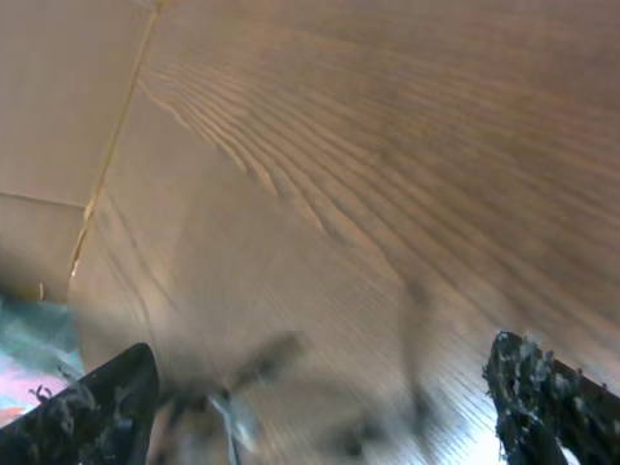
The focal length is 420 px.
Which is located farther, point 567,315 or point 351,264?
point 351,264

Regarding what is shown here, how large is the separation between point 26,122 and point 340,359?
682mm

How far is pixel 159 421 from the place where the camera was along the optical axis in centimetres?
47.3

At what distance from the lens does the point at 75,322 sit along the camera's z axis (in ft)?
2.542

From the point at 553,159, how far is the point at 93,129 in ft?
2.467

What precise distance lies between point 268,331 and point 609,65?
28.9 cm

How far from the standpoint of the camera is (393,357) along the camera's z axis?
0.857 feet

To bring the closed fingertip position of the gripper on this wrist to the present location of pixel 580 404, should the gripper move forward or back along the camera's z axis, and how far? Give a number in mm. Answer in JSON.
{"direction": "back", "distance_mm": 28}

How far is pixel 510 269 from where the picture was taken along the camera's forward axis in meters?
0.217

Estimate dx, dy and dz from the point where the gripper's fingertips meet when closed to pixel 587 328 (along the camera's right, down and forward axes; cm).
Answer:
(12.5, 0.9, 9.3)

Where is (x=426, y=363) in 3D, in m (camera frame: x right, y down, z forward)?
(0.068, 0.076, 0.243)

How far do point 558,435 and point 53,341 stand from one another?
40.39 inches

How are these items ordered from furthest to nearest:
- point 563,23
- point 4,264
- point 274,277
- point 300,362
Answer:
point 4,264 > point 274,277 > point 300,362 > point 563,23

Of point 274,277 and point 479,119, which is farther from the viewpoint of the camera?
point 274,277

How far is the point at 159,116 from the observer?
2.033ft

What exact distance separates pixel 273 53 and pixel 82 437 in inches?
15.96

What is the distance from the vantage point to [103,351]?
636mm

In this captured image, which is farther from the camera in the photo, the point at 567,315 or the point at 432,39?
the point at 432,39

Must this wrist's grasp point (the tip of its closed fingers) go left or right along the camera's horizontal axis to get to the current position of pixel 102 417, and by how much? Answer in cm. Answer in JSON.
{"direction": "left", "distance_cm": 4.0}

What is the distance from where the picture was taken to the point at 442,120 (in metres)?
0.261

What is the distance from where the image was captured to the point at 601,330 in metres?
0.184

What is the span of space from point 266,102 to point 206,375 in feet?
0.907

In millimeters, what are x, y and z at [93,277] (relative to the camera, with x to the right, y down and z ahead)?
(-377, 78, 731)

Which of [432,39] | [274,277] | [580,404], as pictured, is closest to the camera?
[580,404]

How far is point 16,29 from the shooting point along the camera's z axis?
62.4cm

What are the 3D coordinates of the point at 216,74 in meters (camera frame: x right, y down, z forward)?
(-0.113, -0.191, 0.504)

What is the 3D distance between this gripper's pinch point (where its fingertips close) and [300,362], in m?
0.236
